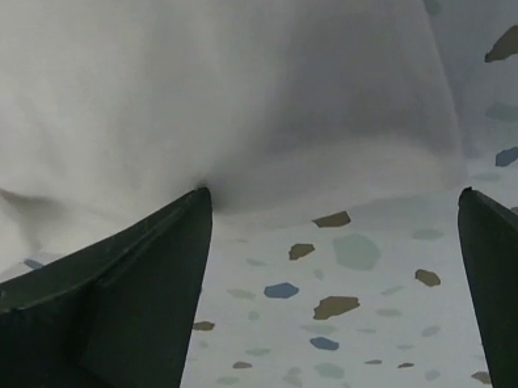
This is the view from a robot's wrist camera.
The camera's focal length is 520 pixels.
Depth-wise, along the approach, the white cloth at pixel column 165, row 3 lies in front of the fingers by 2.4 cm.
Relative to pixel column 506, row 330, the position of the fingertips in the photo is higher.
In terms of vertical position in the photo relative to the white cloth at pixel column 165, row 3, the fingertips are further down.
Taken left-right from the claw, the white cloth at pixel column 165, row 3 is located 4.1 cm to the left.
